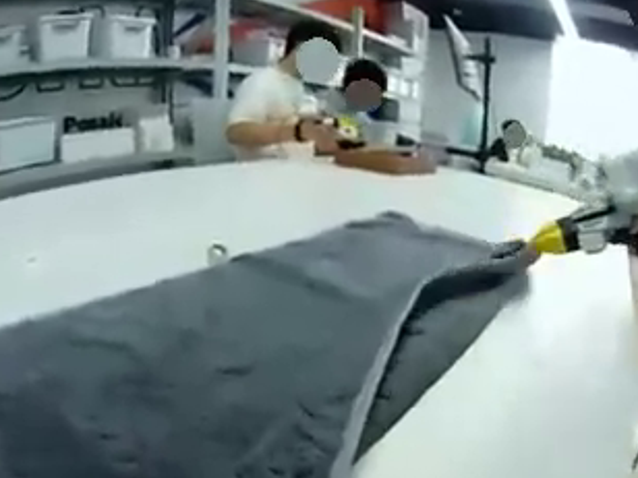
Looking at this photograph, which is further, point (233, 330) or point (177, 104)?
point (177, 104)

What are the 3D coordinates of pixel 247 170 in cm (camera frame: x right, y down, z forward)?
(-20.0, -20.1, 125.1)

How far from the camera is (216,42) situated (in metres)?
2.524

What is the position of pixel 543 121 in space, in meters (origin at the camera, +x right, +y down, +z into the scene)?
(2.921, -1.678, 5.096)

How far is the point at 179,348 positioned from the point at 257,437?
0.104 metres

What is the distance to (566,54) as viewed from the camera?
184.91 inches

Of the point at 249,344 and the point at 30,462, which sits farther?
the point at 249,344

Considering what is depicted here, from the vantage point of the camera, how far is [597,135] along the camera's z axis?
4612 mm

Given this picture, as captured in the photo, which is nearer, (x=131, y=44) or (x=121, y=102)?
(x=131, y=44)

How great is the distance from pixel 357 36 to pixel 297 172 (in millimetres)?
2951

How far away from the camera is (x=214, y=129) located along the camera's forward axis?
1913 mm

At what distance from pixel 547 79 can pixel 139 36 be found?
494.3 centimetres

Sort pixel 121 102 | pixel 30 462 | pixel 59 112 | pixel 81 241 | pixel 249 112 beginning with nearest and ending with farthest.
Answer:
pixel 30 462 < pixel 81 241 < pixel 249 112 < pixel 59 112 < pixel 121 102

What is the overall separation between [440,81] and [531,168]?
2.702 meters

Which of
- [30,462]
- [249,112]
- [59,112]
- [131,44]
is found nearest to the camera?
[30,462]

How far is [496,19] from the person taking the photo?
16.582 ft

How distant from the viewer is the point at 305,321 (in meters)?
0.332

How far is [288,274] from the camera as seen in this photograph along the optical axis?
0.431 metres

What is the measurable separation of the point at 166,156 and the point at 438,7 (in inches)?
175.21

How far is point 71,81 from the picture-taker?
2415 millimetres

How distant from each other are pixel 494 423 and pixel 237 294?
0.233 m

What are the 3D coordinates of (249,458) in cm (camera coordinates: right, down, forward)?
(-3.1, 10.2, 18.5)

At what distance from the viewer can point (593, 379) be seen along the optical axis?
0.294 meters
